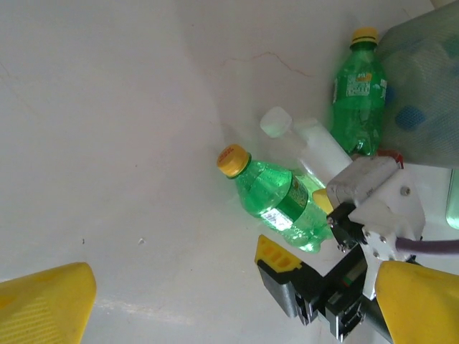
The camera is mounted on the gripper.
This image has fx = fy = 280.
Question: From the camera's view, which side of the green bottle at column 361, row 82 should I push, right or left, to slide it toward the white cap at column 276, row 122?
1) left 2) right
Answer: 2) right

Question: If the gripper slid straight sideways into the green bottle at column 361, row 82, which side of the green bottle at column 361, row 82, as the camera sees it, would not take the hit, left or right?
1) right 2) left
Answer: 1) right

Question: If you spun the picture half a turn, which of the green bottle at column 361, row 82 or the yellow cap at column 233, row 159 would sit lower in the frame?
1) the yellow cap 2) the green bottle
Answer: 2) the green bottle

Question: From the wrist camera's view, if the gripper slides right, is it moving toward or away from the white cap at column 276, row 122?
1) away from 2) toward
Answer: 2) toward

